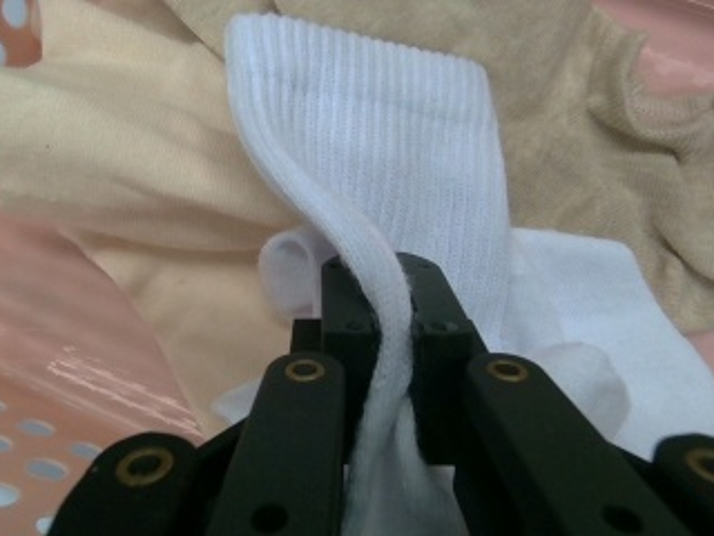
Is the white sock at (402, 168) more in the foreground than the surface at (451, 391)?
Nope.
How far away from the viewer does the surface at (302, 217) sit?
Roughly 89 mm from the viewpoint.
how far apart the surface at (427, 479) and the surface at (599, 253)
Roughly 76 mm.
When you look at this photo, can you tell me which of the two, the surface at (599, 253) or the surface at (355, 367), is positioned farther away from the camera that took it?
The surface at (599, 253) is farther.
